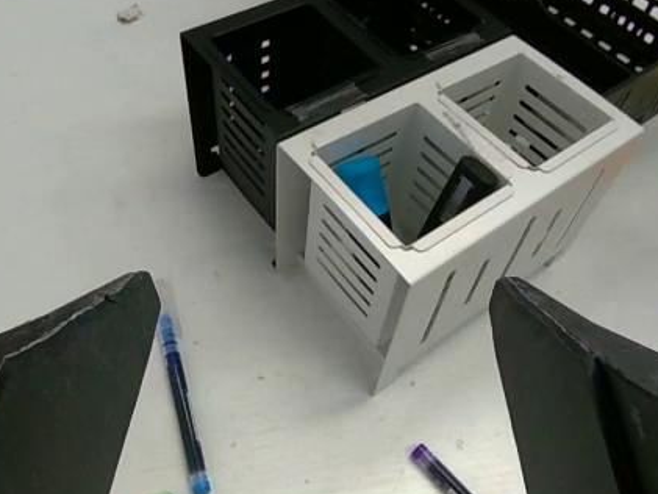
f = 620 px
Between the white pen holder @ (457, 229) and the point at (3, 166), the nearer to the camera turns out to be the white pen holder @ (457, 229).
